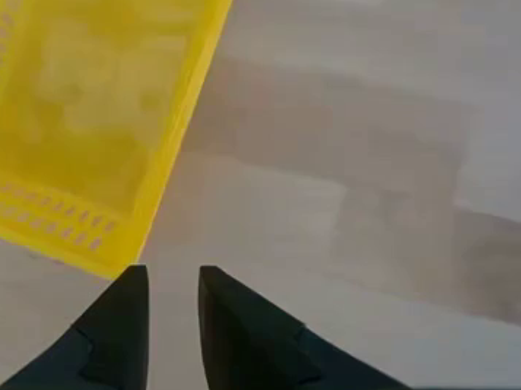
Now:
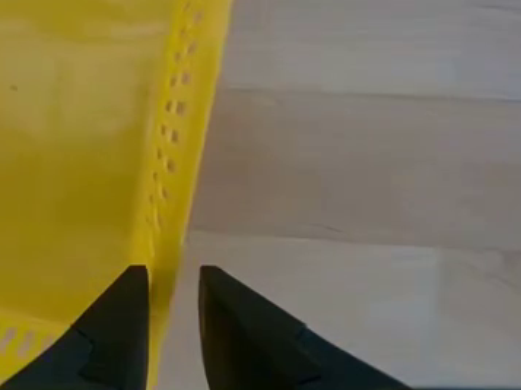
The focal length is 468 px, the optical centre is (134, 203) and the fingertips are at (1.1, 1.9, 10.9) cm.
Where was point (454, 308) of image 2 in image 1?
[346, 229]
